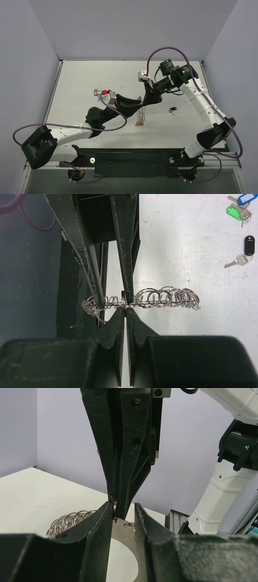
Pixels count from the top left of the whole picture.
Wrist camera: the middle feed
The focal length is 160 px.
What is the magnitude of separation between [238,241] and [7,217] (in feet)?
2.433

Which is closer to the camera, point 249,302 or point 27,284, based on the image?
point 249,302

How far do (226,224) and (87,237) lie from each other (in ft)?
1.338

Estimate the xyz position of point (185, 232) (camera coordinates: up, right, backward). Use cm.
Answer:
(15.2, 15.0, -41.6)

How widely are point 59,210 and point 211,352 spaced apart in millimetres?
118

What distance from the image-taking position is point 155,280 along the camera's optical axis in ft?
1.391

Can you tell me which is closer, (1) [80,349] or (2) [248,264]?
(1) [80,349]

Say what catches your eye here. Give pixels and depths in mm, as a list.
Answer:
- black tag (249, 245): 374 mm

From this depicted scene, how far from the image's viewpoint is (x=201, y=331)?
1.267 ft

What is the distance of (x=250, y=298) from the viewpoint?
0.367 m

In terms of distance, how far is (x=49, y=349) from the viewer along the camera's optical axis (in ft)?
0.104

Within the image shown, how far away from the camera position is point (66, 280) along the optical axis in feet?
1.597

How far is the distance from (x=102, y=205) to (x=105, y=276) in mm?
325

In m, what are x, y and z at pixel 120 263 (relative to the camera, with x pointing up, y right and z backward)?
(0.020, -0.006, -0.120)

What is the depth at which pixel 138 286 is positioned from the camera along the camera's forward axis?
17.07 inches

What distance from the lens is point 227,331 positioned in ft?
1.224

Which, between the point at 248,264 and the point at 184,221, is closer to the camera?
the point at 248,264

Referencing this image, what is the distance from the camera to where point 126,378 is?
41.9 centimetres
